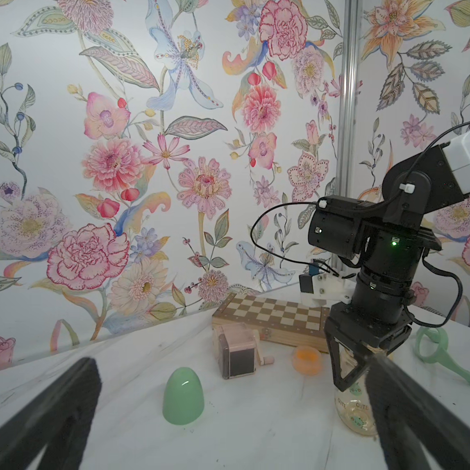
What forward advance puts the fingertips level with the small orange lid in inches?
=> Approximately 10.1 inches
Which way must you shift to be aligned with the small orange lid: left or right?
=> Right
